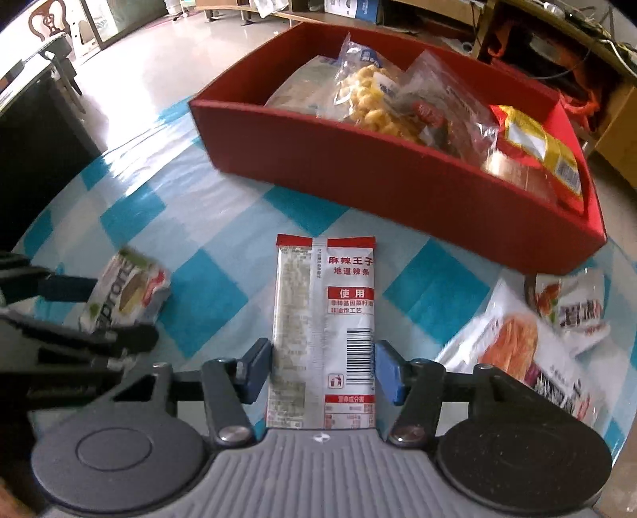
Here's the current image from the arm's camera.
What's the z-distance of the surface at x=496, y=419 from the camera?
55 mm
What's the z-distance of the long red-and-white spicy strip packet seen at x=323, y=319 from the camera?
146 mm
What's the z-distance of the red box seen at x=358, y=167 from the camera?
164 mm
What's the z-distance of the surface at x=359, y=61 from the camera?
173 mm
What's the z-distance of the surface at x=373, y=375 from the camera?
135 mm
What's the z-distance of the surface at x=416, y=99 from the camera?
177 mm
What is the Euclidean distance between the surface at x=165, y=462 and the long red-and-white spicy strip packet seen at x=323, y=319?
109 mm
